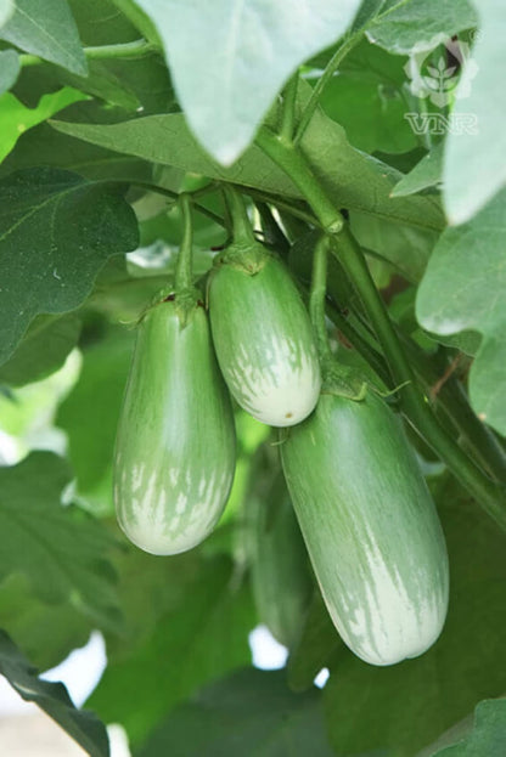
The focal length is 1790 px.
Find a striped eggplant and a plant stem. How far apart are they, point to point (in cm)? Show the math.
Striped eggplant: at (369, 527), depth ≈ 80.1 cm
Plant stem: at (102, 52), depth ≈ 82.9 cm
Offset across the image ≈ 25.0 cm
Depth offset = 82.9 - 80.1 = 2.8 cm
Straight-line distance = √(offset across the image² + depth offset²) = √(25.0² + 2.8²) = 25.2 cm
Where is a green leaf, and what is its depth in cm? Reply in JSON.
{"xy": [260, 173], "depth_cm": 84.1}
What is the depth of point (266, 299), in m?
0.807
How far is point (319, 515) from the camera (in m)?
0.811
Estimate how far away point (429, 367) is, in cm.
101.6
